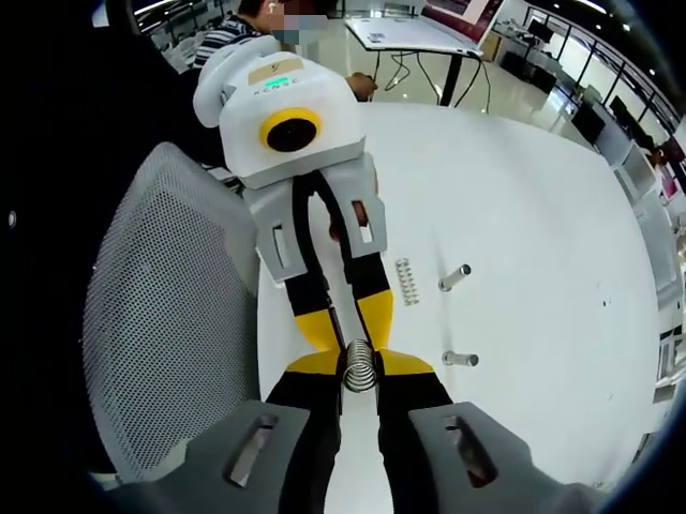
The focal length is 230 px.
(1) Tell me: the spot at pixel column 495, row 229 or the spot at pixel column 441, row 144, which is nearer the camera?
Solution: the spot at pixel column 495, row 229
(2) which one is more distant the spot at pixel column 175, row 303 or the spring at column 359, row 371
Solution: the spot at pixel column 175, row 303
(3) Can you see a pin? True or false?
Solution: true
